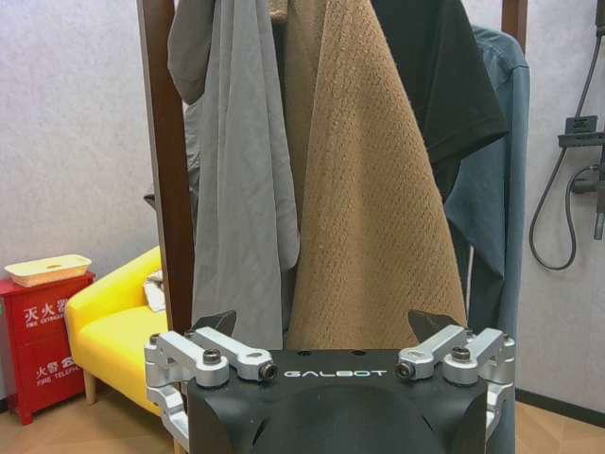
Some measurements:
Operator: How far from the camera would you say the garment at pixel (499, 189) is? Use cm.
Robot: 50.0 centimeters.
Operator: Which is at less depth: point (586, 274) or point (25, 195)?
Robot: Point (586, 274).
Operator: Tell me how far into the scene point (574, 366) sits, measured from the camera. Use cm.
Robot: 147.0 centimeters.
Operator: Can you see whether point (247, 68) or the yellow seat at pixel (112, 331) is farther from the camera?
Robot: The yellow seat at pixel (112, 331).
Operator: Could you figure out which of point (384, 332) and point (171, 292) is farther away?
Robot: Point (171, 292).
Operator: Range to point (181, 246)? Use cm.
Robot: 45.0 centimeters.
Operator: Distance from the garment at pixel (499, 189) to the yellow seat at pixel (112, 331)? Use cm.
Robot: 153.3 centimeters.
